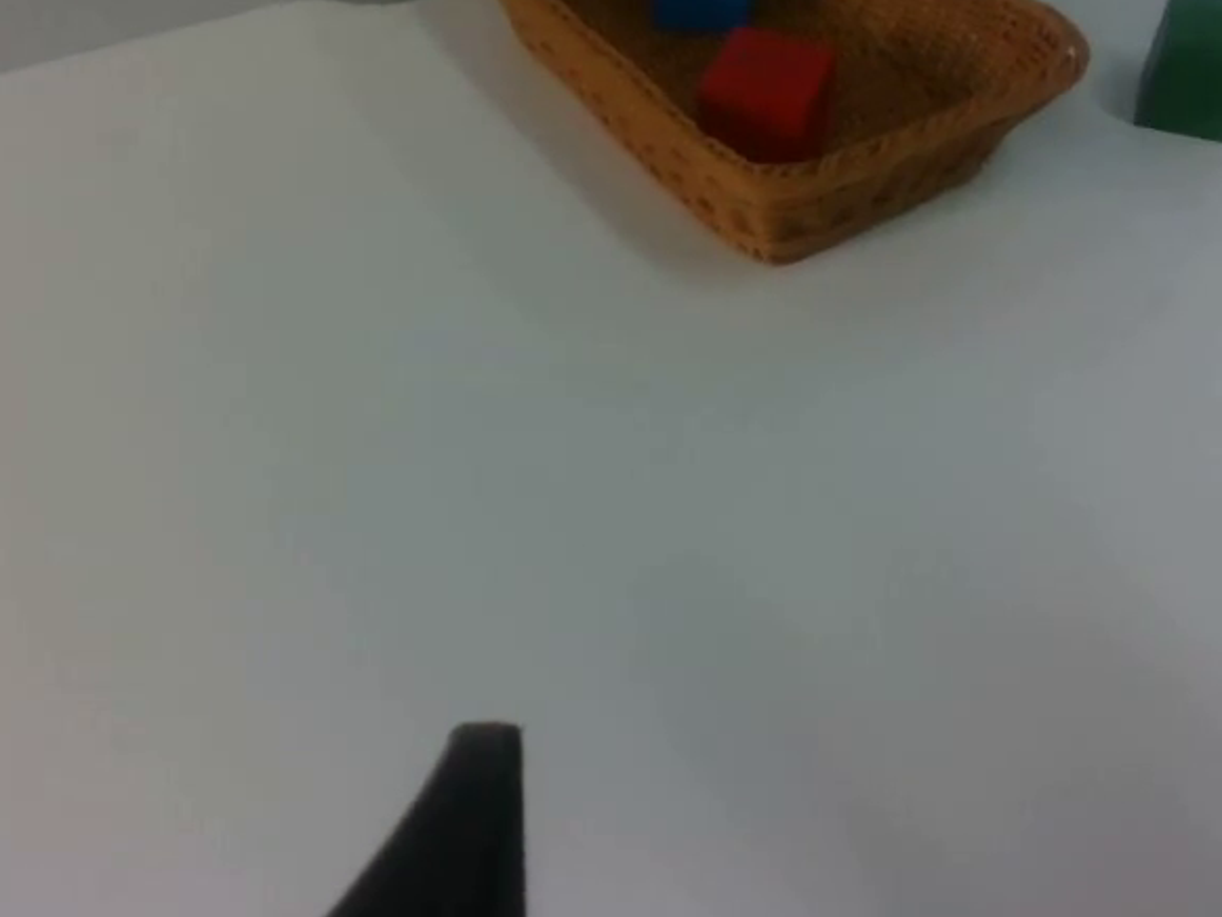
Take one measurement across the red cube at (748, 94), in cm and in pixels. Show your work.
True span ≈ 5.6 cm
Endpoints: (701, 90), (827, 103)
Span in pixels = √((827 − 701)² + (103 − 90)²) = 127 px
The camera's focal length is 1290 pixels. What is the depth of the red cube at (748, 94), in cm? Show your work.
Distance = focal length × true span / span in pixels = 1290 × 5.6 / 127 = 56.9 cm
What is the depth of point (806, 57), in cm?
57.7
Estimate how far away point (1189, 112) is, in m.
0.626
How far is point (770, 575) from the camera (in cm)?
47.4
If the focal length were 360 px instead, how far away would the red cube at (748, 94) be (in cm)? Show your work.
Distance = focal length × true span / span in pixels = 360 × 5.6 / 127 = 15.9 cm
